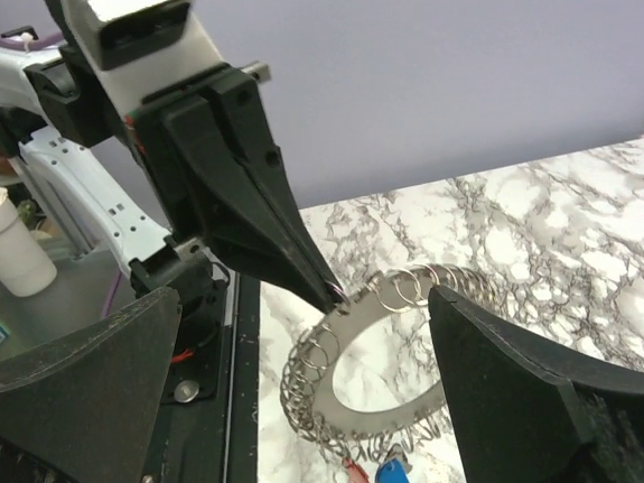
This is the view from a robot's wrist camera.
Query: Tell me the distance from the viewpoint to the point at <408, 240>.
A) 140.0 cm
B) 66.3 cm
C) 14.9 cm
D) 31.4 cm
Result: B
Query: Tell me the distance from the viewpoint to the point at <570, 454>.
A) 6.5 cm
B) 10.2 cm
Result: A
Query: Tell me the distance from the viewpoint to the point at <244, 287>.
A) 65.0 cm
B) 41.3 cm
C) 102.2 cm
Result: A
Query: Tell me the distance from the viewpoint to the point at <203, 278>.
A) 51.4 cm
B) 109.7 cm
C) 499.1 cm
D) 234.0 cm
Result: A
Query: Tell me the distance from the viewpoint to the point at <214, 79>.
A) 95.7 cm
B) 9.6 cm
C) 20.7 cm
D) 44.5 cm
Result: C
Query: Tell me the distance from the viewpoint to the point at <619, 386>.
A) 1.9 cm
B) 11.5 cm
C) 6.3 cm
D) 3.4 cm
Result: C
